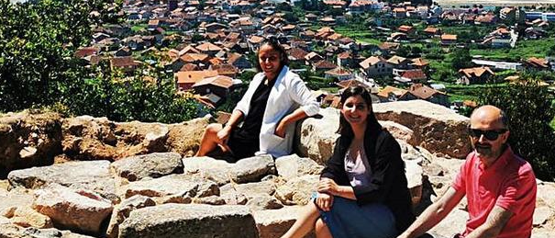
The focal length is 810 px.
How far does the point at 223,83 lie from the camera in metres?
44.5

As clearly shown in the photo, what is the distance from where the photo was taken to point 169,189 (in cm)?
618

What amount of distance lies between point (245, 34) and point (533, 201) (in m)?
72.4

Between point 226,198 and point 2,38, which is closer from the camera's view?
point 226,198

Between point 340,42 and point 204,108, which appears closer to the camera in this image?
point 204,108

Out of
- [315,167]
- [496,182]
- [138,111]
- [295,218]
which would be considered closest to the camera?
[496,182]

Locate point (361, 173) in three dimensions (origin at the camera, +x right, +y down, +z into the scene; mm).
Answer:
(517, 332, 5047)

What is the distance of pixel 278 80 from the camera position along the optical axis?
7116mm

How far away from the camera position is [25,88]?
11.2 m

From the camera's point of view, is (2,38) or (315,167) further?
(2,38)

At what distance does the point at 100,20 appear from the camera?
1489 centimetres

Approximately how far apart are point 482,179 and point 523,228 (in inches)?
12.9

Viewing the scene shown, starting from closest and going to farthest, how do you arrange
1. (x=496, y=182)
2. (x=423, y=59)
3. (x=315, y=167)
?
(x=496, y=182) < (x=315, y=167) < (x=423, y=59)

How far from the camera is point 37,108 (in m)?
8.86

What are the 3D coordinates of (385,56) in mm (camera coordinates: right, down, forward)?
(9286, -5384, 70359)

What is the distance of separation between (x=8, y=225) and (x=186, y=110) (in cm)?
865

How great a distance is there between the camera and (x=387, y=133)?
510 centimetres

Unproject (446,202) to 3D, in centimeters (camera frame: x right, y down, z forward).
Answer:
(94, 46, 460)

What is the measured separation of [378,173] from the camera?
497 centimetres

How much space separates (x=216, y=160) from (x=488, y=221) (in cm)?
345

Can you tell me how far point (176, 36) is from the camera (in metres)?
74.0

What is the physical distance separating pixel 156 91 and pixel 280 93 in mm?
6060

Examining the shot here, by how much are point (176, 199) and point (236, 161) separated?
1.39m
